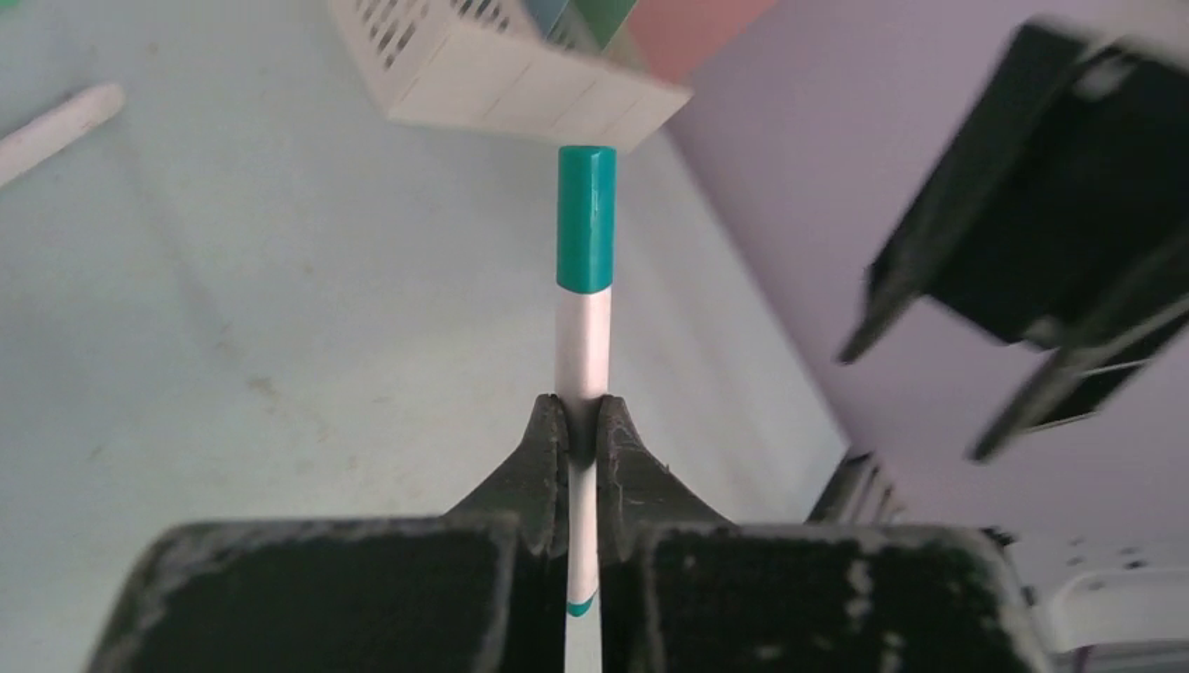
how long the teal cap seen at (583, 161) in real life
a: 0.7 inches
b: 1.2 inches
b: 1.2 inches
